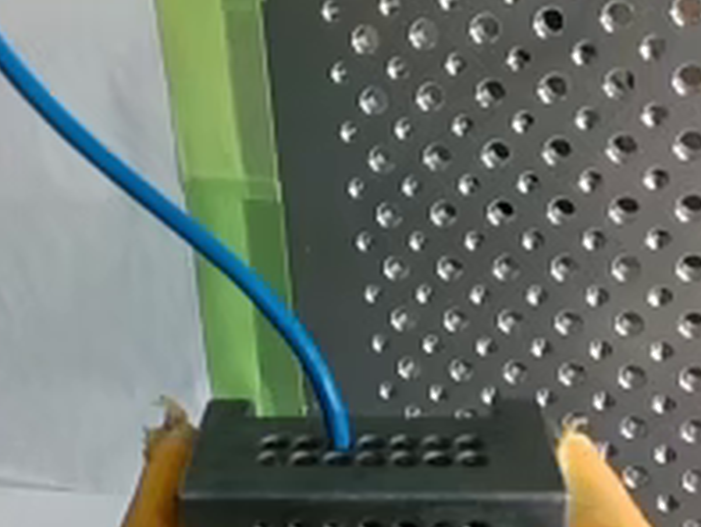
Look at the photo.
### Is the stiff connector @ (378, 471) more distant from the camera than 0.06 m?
Yes.

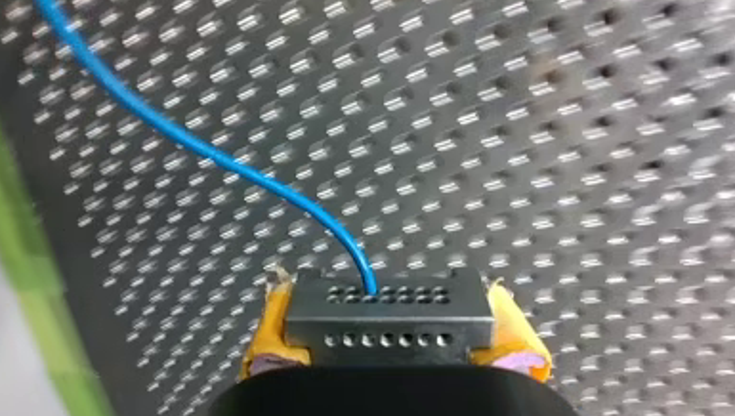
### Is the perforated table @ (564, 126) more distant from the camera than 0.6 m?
No.

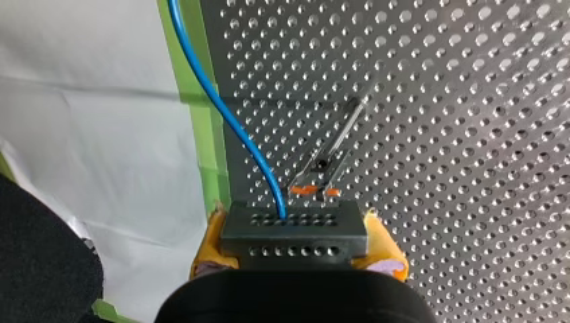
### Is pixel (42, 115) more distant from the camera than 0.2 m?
Yes.

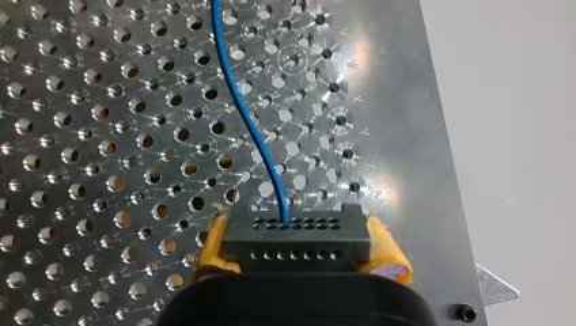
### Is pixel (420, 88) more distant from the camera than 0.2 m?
Yes.

